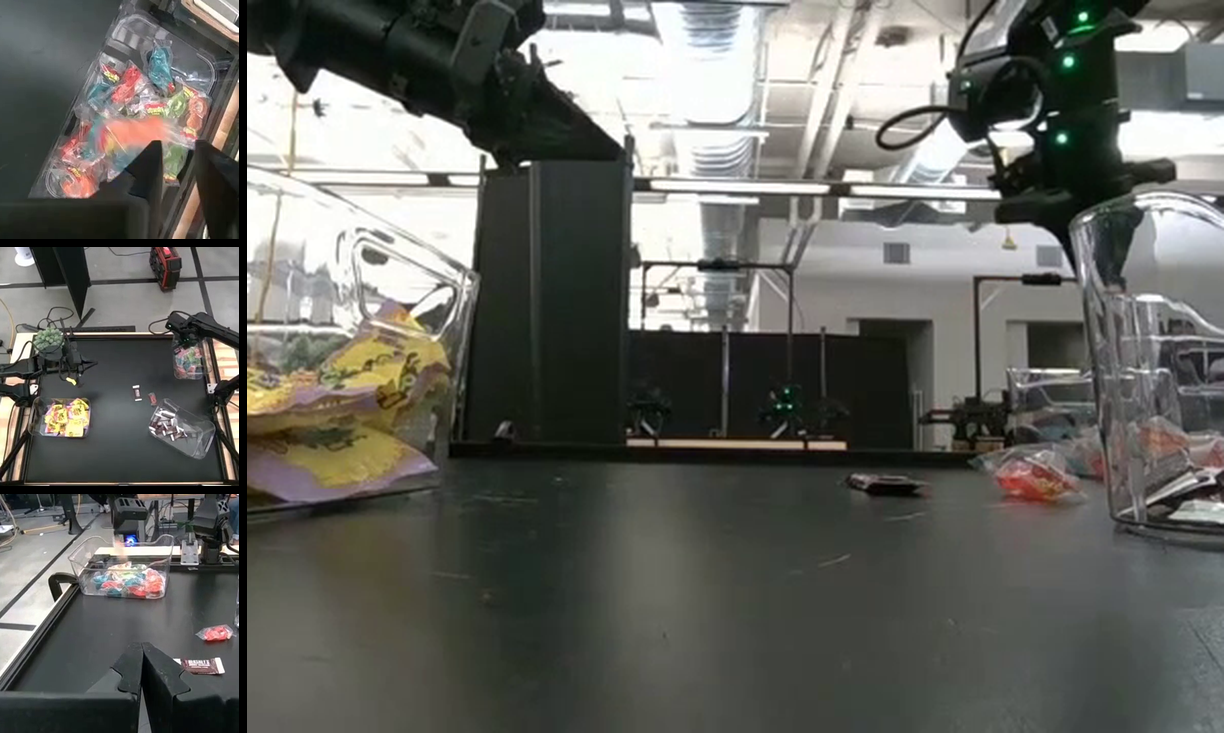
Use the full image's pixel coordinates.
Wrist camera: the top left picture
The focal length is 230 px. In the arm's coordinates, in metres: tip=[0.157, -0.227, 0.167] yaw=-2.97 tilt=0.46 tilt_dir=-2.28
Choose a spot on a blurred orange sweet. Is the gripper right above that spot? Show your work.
Blurred orange sweet: at (136, 136)
Where the gripper would land: (116, 119)
Gap right in the image ~ 0.021 m
Gap up in the image ~ -0.019 m
Image right, in the arm's axes = (cos(yaw), sin(yaw)) = (cos(-2.97), sin(-2.97)) = (-0.985, -0.171)
Image up, in the arm's axes = (-sin(yaw), cos(yaw)) = (0.171, -0.985)
Move = gap right * image right + gap up * image up = 0.021 * (-0.985, -0.171) + (-0.019) * (0.171, -0.985) = (-0.024, 0.015) m
New position = tip + move = (0.157, -0.227) + (-0.024, 0.015) = (0.133, -0.212) m
Length of the move = sqrt((-0.024)**2 + 0.015**2) = 0.028 m
Lined up (within 0.02 m)? 0.028 >= 0.02, so no
